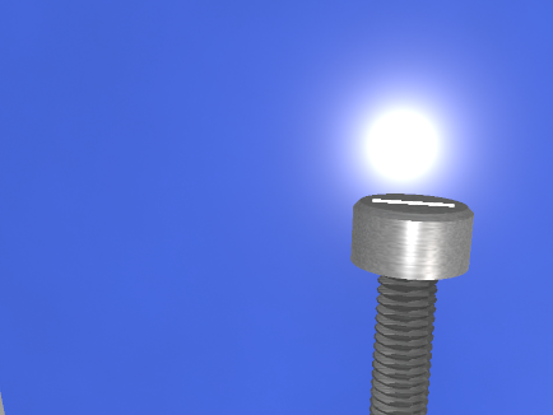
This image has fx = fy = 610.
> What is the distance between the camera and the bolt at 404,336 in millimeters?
Roughly 190mm.
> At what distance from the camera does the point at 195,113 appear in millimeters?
Roughly 218mm.
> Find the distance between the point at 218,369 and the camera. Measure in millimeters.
Roughly 236mm.
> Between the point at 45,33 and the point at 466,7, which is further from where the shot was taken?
The point at 45,33.
